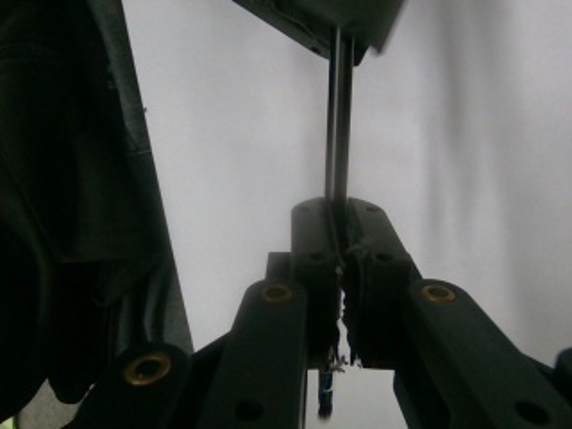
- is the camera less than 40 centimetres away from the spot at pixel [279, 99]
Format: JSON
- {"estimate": true}
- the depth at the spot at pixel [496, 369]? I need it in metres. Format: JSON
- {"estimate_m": 0.051}
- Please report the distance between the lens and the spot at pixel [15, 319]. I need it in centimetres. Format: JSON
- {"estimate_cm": 24.8}
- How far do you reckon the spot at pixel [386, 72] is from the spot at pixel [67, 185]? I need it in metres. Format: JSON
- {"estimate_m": 0.197}
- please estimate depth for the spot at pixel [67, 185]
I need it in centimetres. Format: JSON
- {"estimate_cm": 24.0}
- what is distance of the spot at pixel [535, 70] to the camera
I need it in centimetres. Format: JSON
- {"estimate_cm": 14.9}
